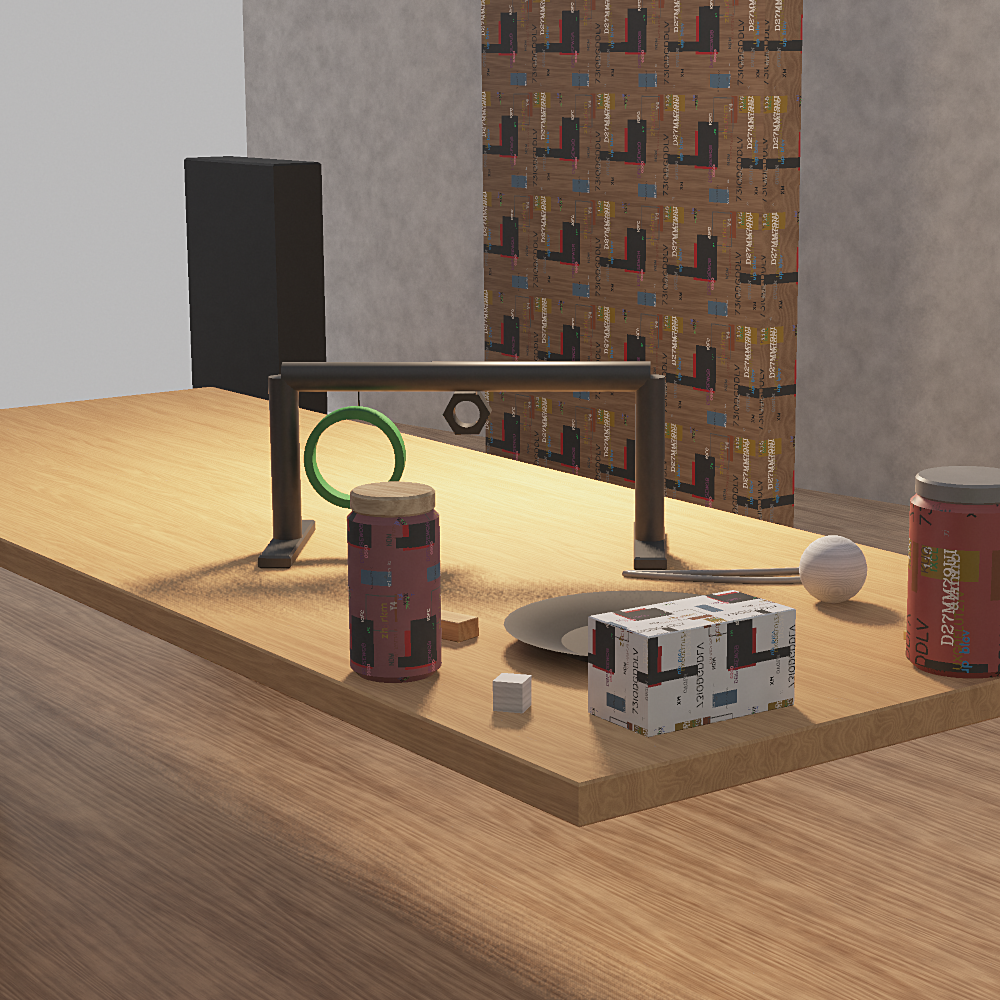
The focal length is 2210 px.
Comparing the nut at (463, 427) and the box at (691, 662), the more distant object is the nut.
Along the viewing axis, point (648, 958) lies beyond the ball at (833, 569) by 0.93 metres.
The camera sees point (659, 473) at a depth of 2.03 metres.
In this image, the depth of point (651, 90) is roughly 3.96 metres.
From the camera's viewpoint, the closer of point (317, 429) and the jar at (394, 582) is the jar at (394, 582).
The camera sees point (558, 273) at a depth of 4.25 metres.
